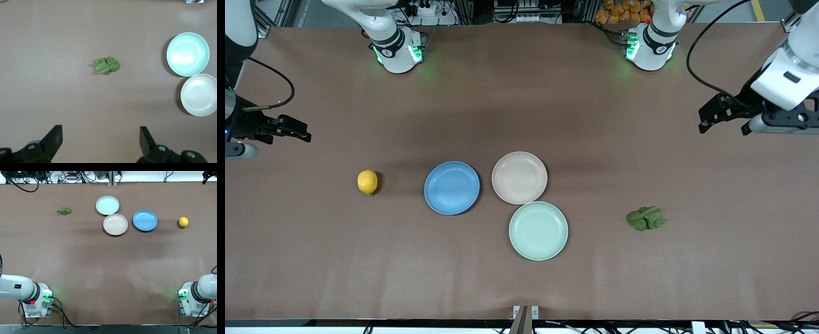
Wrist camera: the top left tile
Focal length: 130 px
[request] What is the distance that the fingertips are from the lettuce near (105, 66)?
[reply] The gap is 42.9 centimeters.
